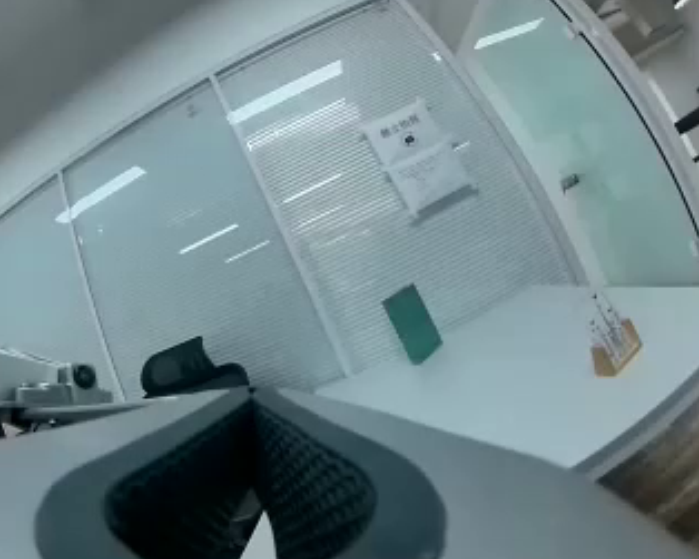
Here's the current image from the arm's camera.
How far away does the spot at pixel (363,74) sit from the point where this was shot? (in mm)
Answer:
Approx. 1499 mm.
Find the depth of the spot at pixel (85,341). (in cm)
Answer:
Approx. 145.3 cm.
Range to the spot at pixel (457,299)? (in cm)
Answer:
Approx. 149.1 cm.
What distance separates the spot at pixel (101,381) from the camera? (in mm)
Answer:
Approx. 1451 mm.
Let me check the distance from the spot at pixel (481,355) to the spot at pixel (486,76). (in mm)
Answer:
Approx. 1496 mm.
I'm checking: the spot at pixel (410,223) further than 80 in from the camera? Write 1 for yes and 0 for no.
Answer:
0
